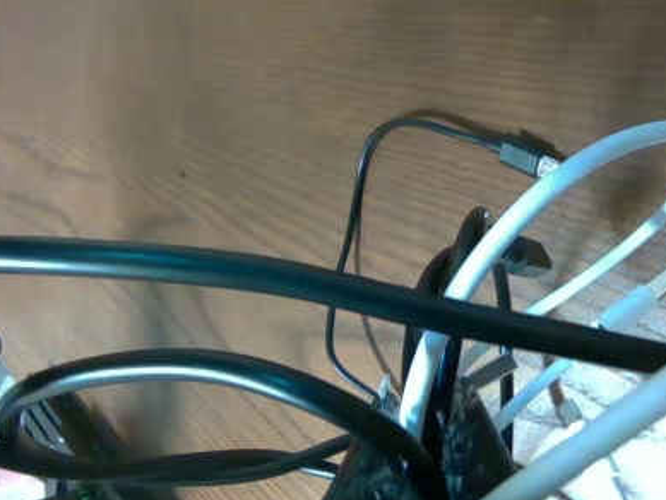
Looking at the spot at pixel column 428, row 166 and the spot at pixel column 589, row 300, what sits nearer the lens is the spot at pixel column 589, row 300.
Between the spot at pixel column 81, row 96 and the spot at pixel column 620, row 250, the one more in the foreground is the spot at pixel column 620, row 250.
From where the picture was taken, the spot at pixel column 548, row 240 is about 18.7 cm away.
The spot at pixel column 567, row 264 has a depth from the camera of 18.2 cm.
